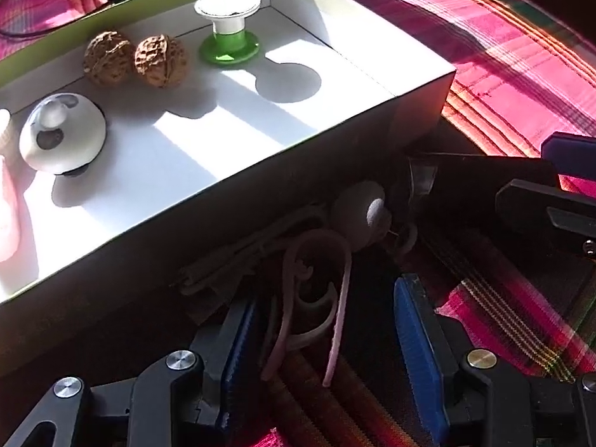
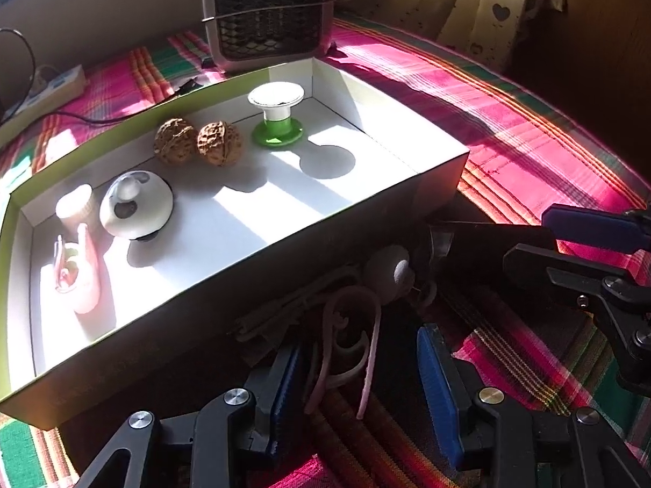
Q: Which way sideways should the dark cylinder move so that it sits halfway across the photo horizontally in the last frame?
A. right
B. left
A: B
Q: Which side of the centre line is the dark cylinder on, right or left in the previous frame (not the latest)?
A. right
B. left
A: A
